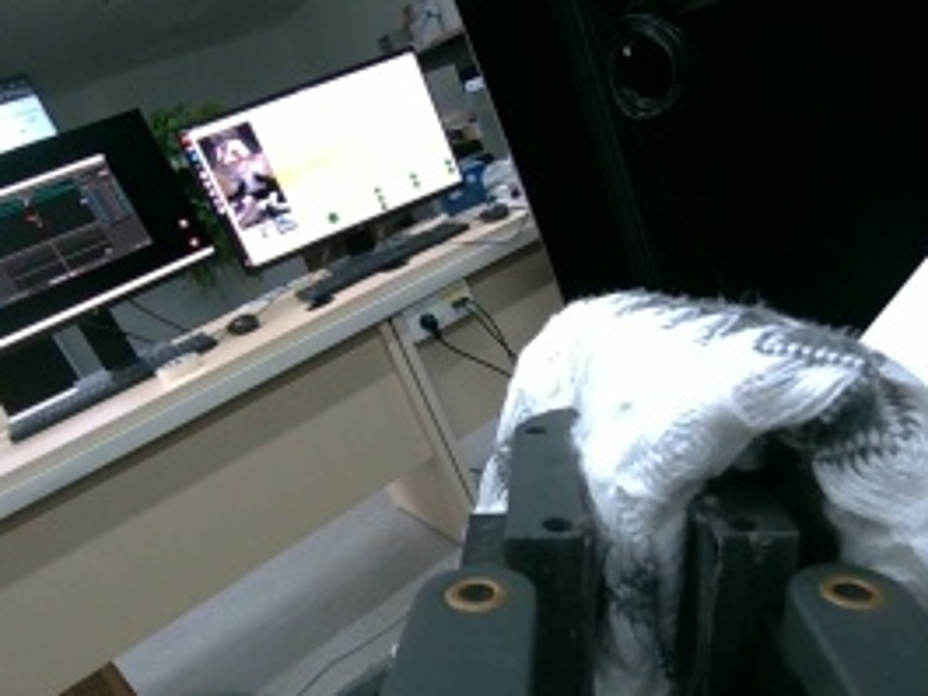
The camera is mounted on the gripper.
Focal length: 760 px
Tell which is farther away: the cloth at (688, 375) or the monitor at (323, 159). My answer is the monitor.
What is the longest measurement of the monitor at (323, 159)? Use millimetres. 602 millimetres.
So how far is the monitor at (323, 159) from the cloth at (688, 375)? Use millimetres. I'd say 1969 millimetres.
